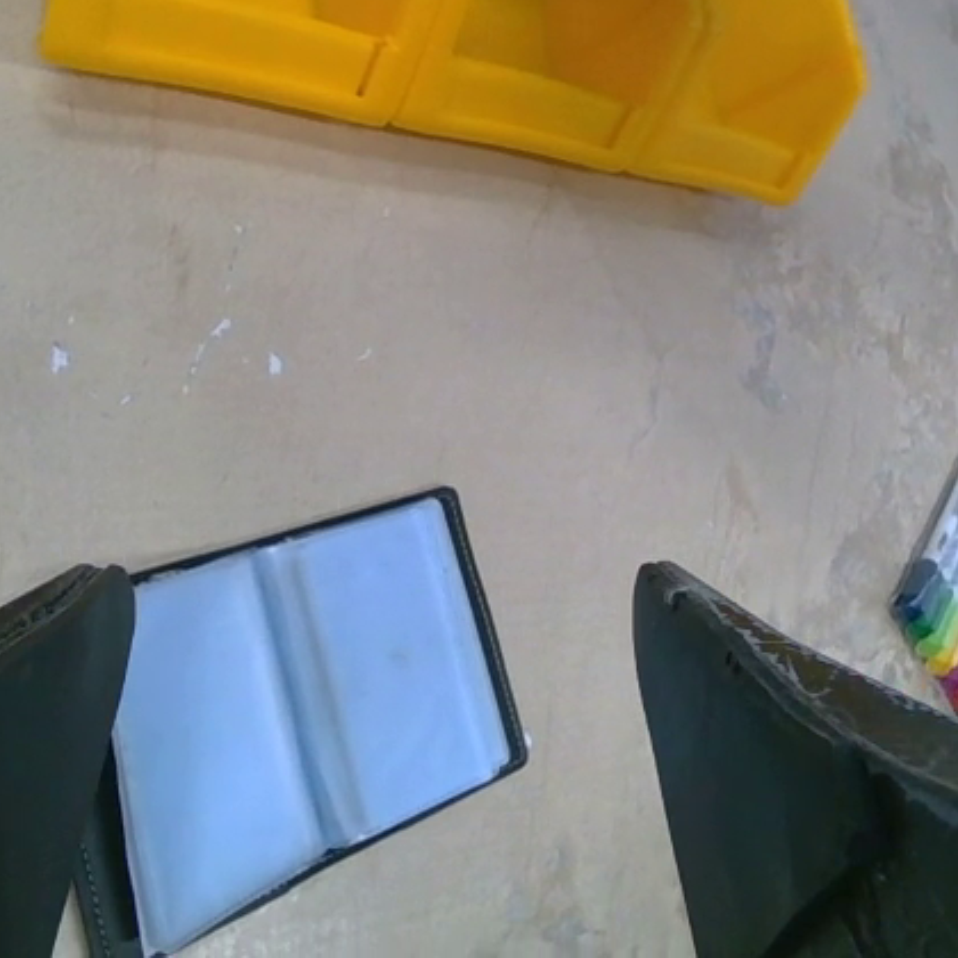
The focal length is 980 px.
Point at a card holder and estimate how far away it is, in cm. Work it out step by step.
Location: (318, 719)
Endpoints: (226, 551), (315, 869)
Size in pixels = √((315 − 226)² + (869 − 551)²) = 330 px
True size ≈ 9.9 cm
Distance = focal length × true size / size in pixels = 980 × 9.9 / 330 = 29.4 cm
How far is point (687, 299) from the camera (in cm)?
46.5
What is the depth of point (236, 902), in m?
0.270
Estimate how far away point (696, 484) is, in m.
0.442
